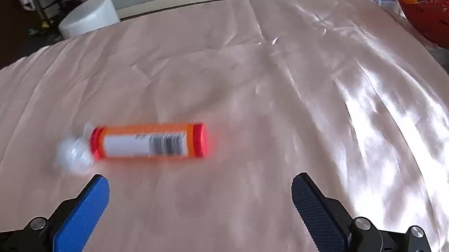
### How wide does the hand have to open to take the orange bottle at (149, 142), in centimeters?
2.6 centimeters

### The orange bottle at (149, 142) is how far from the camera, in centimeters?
16.9 centimeters

